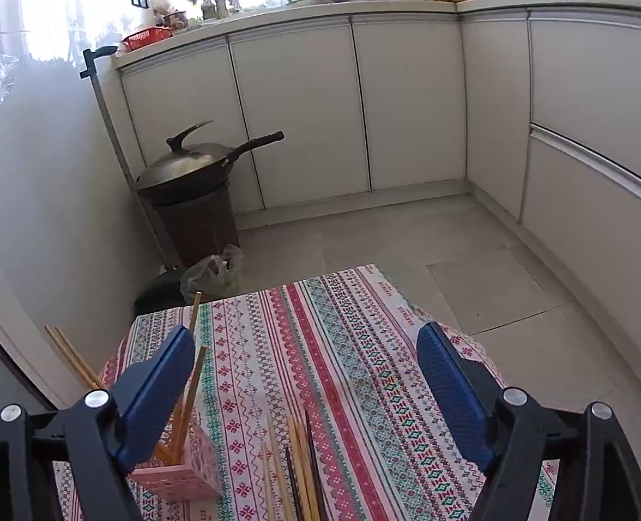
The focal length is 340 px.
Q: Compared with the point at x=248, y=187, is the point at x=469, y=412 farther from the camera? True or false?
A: False
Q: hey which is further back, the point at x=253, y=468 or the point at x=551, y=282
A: The point at x=551, y=282 is farther.
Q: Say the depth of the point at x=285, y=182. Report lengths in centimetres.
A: The depth is 119.4 centimetres.
